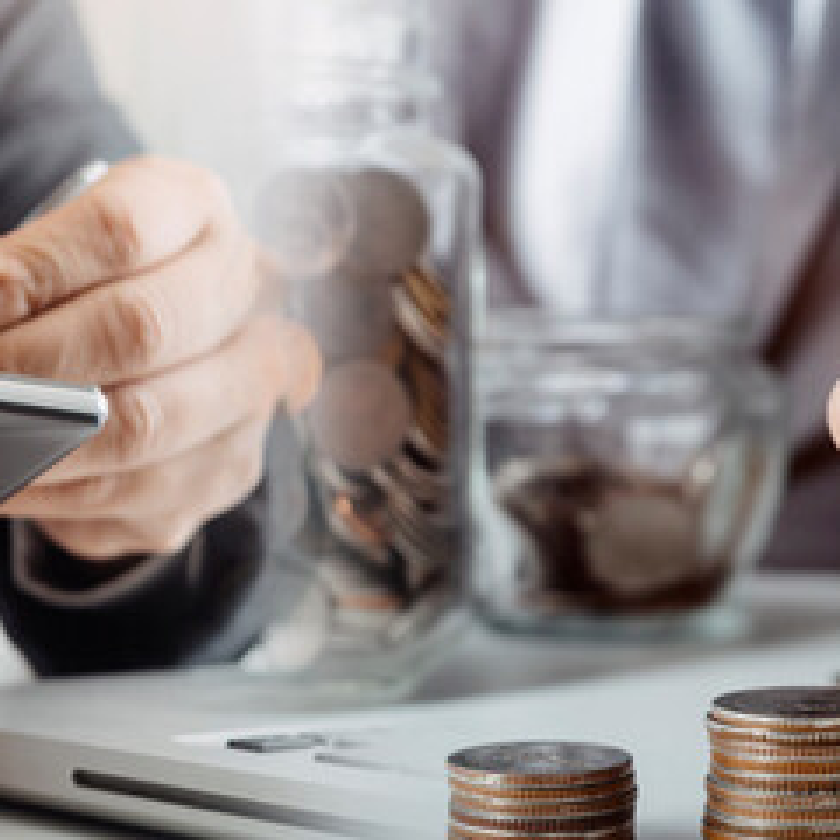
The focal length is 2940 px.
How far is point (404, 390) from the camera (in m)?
0.575
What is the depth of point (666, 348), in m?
0.727
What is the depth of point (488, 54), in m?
0.974
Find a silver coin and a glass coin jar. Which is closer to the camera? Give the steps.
Silver coin: pixel (806, 708), depth: about 41.4 cm
Glass coin jar: pixel (621, 474), depth: about 72.5 cm
Comparison: 41.4 < 72.5
Closer: silver coin
